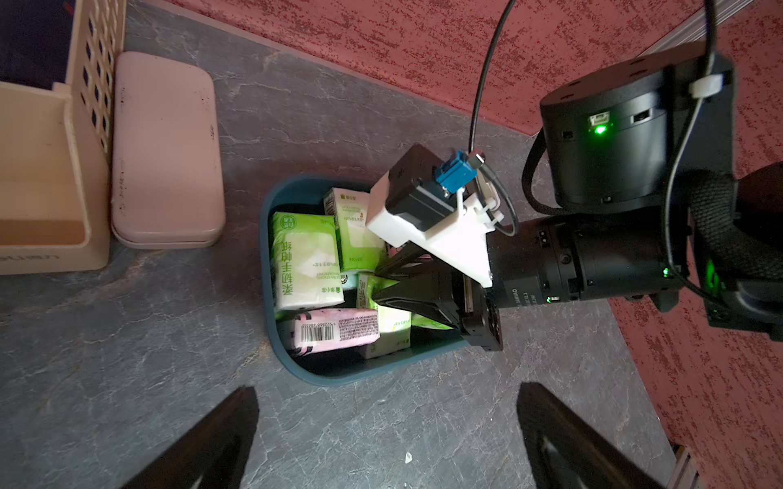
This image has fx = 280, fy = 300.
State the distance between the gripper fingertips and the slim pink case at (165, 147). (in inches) Estimated at 9.9 in.
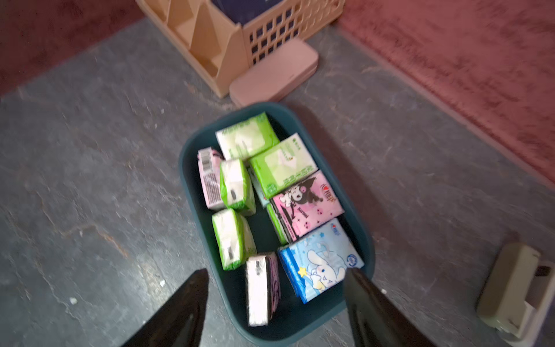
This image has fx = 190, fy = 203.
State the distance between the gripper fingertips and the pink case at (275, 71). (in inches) Estimated at 12.4 in.
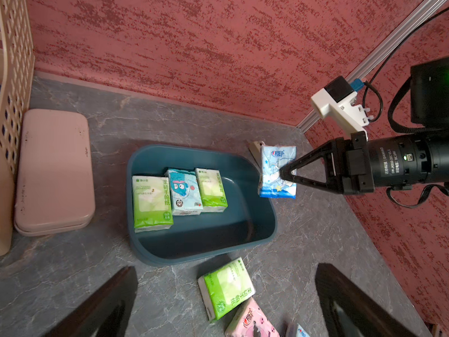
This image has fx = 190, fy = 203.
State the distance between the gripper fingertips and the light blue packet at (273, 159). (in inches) Estimated at 8.2 in.
